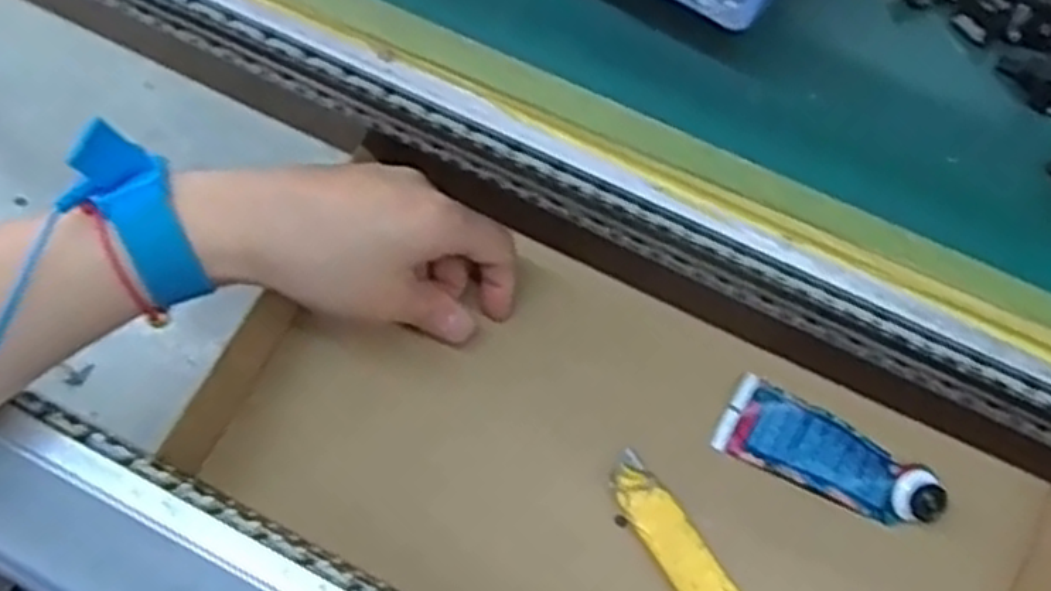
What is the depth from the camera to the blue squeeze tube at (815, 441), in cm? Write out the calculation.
Opposite edges: (725, 407), (943, 513)
True size across the line of sight ~ 10.7 cm
Size in pixels = sqrt((943 - 725)**2 + (513 - 407)**2) = 242 px
Focal length ~ 940 px
Depth = focal length * true size / size in pixels = 940 * 10.7 / 242 = 41.6 cm
